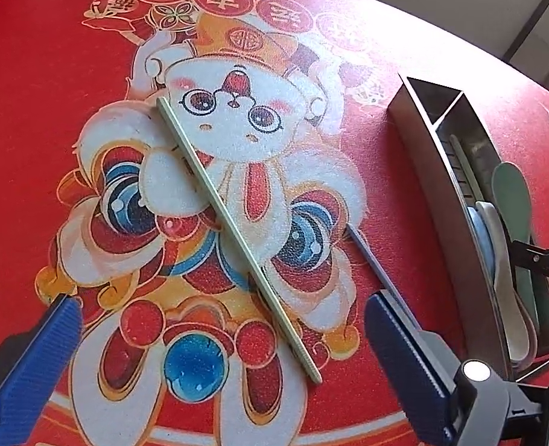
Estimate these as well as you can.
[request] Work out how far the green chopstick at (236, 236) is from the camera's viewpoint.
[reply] Approximately 0.225 metres.
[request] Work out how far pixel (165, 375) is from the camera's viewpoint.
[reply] Approximately 0.180 metres.
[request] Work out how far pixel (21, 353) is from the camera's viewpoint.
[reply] Approximately 0.070 metres.
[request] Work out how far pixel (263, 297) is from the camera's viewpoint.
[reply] Approximately 0.218 metres.
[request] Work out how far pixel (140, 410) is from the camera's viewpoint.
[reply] Approximately 0.167 metres.
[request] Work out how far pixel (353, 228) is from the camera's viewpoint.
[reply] Approximately 0.261 metres.
